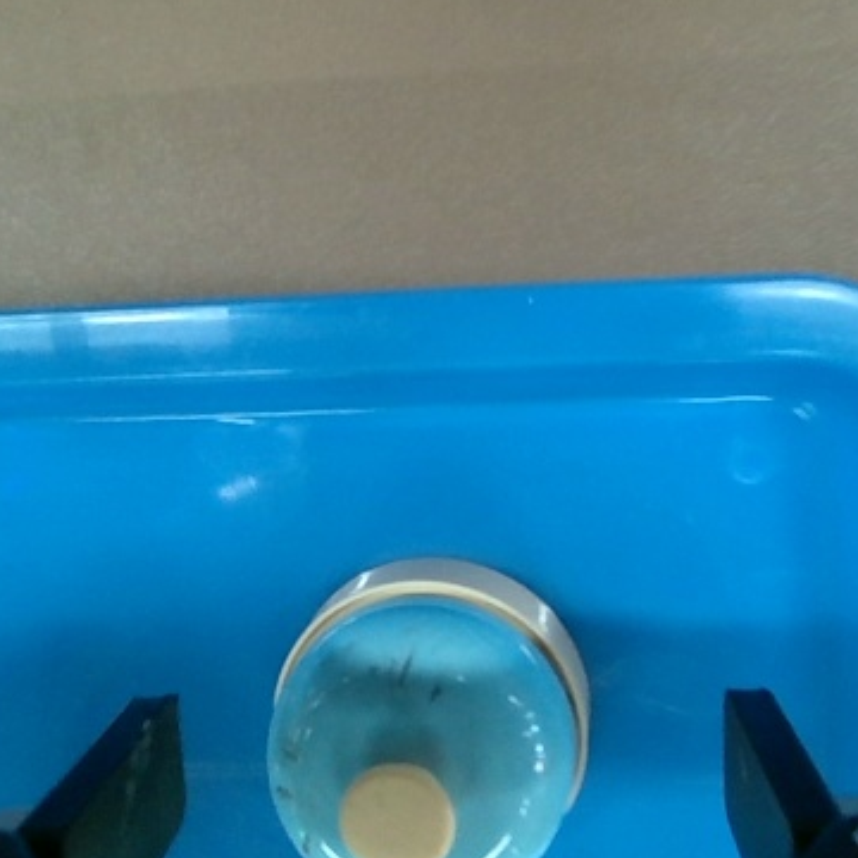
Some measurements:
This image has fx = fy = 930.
(1) State the lateral offset of the bell at <427, 730> with respect to the gripper tips. Give it in mm.
Solution: Left by 4 millimetres
(2) Compute the depth of the bell at <427, 730> in camera coordinates. Give it in mm.
Solution: 160 millimetres
